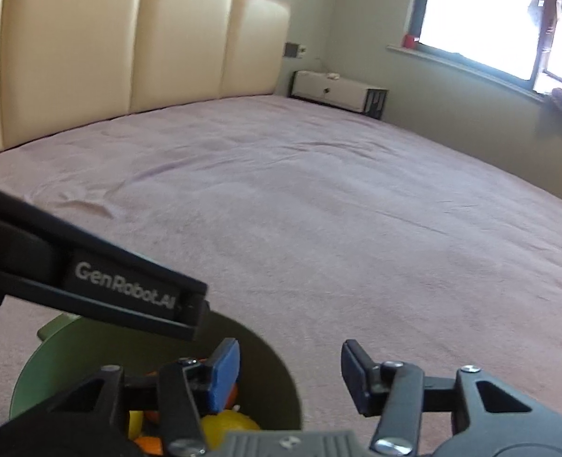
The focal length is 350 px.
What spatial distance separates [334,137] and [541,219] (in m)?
0.719

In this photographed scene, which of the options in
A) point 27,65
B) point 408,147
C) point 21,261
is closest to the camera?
point 21,261

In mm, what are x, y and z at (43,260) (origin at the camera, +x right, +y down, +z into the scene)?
(-54, 6, 67)

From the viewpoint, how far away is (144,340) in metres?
0.276

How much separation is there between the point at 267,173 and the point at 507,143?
1858 millimetres

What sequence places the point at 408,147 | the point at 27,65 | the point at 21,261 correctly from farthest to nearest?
the point at 408,147, the point at 27,65, the point at 21,261

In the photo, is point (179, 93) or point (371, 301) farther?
point (179, 93)

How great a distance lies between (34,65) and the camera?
0.725 metres

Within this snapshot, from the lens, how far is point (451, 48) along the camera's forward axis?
1.958m

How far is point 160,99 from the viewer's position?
119.8cm

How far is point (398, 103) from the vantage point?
214.7cm

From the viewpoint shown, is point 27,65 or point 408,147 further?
point 408,147

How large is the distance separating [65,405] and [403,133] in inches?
62.07

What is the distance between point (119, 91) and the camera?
40.47 inches

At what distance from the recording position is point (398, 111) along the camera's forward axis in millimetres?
2166

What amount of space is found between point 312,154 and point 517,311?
0.652 m

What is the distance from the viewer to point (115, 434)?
5.4 centimetres

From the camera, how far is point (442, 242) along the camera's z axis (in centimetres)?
60.5

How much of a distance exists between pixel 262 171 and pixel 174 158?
0.671ft

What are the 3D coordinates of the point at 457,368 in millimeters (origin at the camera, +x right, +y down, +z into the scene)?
(199, 154, 338)

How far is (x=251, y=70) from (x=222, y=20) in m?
0.336

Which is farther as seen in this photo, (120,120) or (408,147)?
(408,147)

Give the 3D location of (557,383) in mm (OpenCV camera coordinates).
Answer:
(357, 189, 316)
